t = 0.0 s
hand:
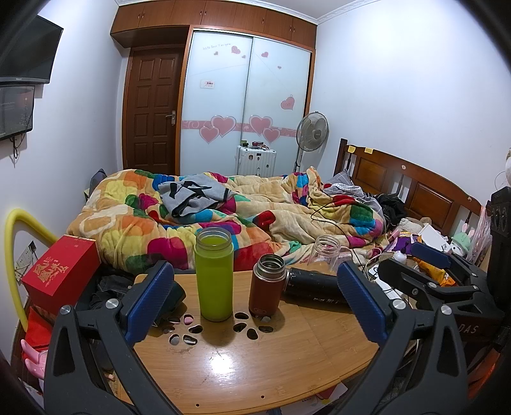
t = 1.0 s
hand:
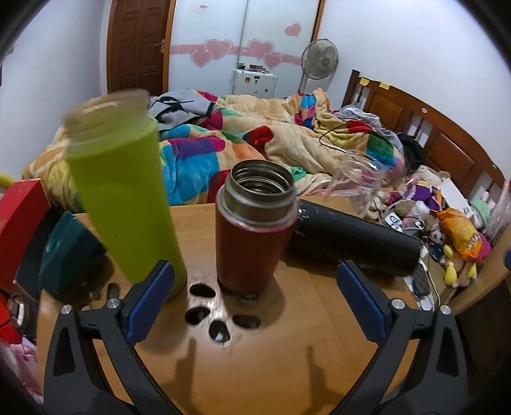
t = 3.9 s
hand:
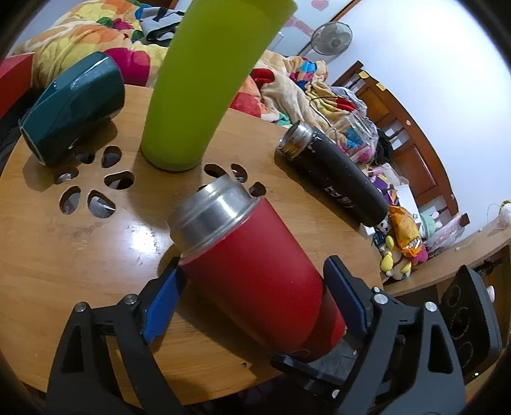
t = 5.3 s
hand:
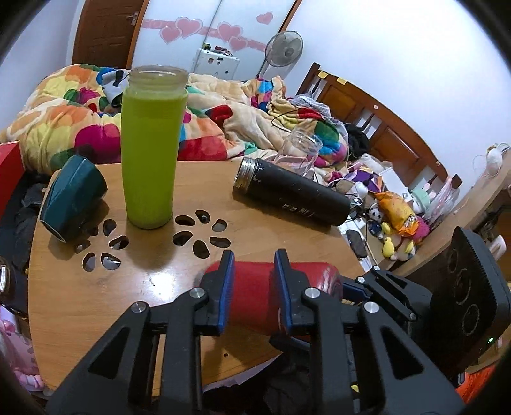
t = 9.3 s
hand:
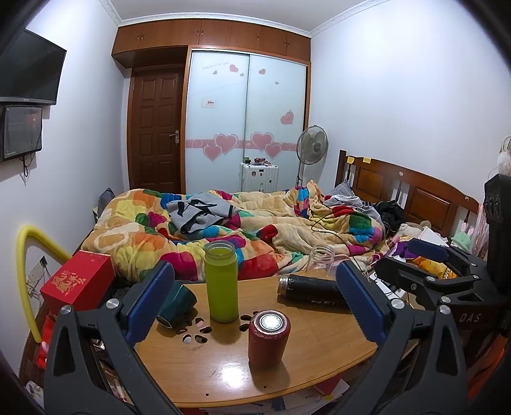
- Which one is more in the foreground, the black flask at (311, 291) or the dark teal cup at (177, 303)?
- The dark teal cup
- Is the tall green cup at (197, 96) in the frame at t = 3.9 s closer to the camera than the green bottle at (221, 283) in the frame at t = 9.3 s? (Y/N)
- Y
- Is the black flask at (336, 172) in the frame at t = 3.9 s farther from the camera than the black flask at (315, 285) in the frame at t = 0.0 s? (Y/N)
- N
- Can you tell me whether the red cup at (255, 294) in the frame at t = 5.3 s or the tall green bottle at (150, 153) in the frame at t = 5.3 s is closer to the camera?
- The red cup
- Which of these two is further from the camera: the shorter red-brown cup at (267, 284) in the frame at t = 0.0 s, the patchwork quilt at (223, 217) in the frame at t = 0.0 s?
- The patchwork quilt
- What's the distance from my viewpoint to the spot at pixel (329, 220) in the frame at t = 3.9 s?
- Approximately 0.268 metres
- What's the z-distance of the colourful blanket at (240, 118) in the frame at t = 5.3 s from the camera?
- Approximately 0.634 metres
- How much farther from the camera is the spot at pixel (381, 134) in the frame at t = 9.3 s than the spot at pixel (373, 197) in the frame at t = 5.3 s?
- 0.492 metres
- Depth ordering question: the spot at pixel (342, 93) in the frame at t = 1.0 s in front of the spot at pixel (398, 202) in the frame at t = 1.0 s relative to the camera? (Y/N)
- N
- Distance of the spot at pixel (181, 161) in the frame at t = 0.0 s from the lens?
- Approximately 2.148 metres
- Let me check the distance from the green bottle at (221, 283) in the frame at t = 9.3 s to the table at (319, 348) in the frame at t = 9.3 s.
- Approximately 0.247 metres
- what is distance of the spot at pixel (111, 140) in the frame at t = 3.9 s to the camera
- Approximately 0.143 metres
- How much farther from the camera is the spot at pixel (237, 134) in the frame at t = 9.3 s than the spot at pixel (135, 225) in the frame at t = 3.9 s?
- 2.119 metres
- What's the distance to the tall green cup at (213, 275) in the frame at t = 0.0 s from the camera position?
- Approximately 0.284 metres
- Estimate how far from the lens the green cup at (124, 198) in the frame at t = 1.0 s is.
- Approximately 0.090 metres
